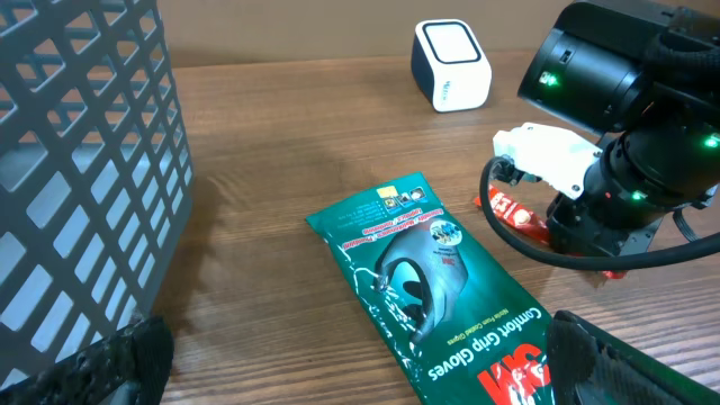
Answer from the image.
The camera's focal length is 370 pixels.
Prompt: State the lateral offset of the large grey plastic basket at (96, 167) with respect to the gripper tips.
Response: Just about 141 mm left.

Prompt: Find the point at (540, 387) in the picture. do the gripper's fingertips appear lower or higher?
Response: The gripper's fingertips are higher in the picture.

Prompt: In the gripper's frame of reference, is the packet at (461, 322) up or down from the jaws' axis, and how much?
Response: Go 138 mm down.

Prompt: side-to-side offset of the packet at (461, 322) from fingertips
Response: Approximately 79 mm right.

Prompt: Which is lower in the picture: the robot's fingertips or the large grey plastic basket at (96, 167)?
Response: The robot's fingertips are lower in the picture.

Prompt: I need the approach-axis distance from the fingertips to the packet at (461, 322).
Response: Estimated 145 mm.

